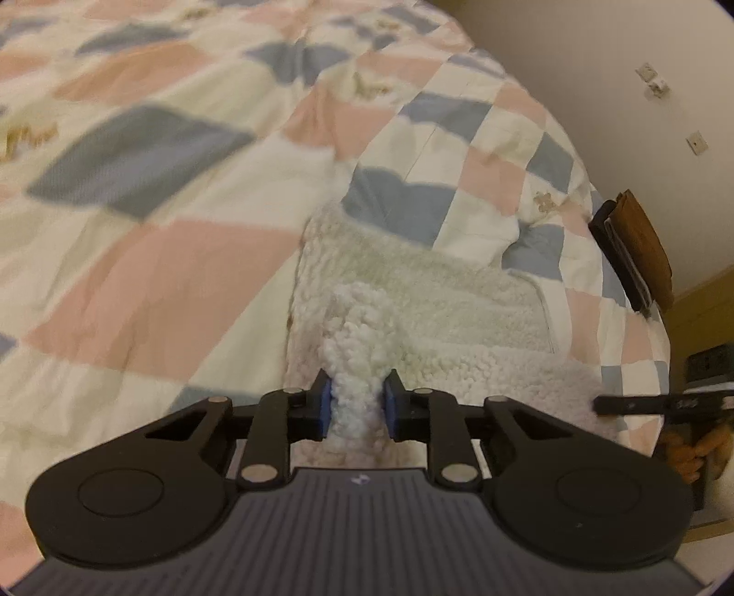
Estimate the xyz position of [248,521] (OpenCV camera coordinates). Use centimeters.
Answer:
(-1.9, 3.9, 4.7)

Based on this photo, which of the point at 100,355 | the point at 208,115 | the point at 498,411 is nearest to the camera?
the point at 498,411

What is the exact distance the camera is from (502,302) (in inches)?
13.12

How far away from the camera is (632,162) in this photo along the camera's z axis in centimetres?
116.4

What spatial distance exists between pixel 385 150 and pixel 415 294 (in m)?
0.194

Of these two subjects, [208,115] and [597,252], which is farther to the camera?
[597,252]

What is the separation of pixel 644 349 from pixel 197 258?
0.774 m

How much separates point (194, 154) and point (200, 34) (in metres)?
0.231

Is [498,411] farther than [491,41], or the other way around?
[491,41]

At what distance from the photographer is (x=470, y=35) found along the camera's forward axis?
1.485 meters

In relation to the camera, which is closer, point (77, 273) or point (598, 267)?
point (77, 273)

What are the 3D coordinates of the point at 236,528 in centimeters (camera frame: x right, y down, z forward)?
(-2.1, 4.0, 4.5)

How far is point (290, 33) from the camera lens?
1.310 feet

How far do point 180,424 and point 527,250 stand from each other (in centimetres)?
47.6

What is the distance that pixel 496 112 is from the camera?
52.9cm

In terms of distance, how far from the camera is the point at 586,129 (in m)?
1.280

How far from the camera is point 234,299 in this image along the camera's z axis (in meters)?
0.221

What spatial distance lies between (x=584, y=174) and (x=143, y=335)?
35.66 inches

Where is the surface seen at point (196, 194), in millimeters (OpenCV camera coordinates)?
(-134, -80, 248)

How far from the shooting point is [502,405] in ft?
0.293

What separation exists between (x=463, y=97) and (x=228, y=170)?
1.512ft

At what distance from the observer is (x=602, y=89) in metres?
1.113

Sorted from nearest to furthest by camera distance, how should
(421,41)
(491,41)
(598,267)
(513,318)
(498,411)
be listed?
(498,411)
(513,318)
(598,267)
(421,41)
(491,41)
